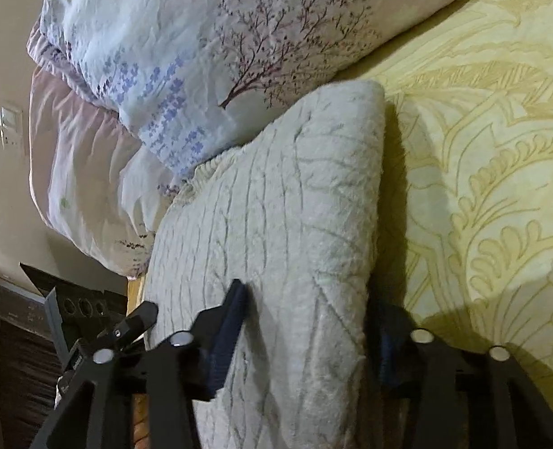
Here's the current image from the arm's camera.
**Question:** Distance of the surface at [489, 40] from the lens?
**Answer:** 3.5 inches

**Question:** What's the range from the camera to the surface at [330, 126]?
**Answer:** 4.6 inches

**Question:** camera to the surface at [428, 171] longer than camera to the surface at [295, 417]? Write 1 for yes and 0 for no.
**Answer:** 1

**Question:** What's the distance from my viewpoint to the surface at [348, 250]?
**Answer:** 3.6 inches

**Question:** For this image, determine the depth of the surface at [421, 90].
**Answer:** 4.9 inches

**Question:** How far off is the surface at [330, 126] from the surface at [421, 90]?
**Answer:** 2.5 inches

